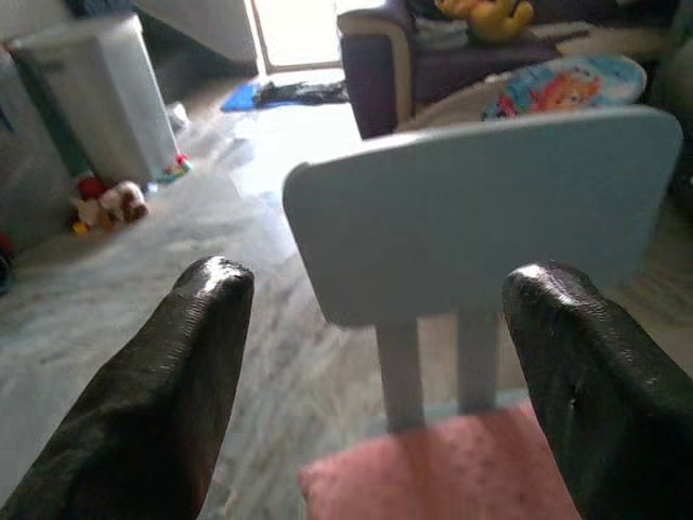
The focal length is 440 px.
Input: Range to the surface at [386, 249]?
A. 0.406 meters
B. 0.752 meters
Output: A
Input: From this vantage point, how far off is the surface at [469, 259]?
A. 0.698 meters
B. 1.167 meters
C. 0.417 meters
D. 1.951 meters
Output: C
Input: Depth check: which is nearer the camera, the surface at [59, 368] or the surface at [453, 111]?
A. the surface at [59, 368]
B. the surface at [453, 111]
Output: A
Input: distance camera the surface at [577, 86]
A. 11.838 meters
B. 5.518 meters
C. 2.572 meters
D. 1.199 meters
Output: D
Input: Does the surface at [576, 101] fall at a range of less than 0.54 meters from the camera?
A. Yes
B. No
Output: B
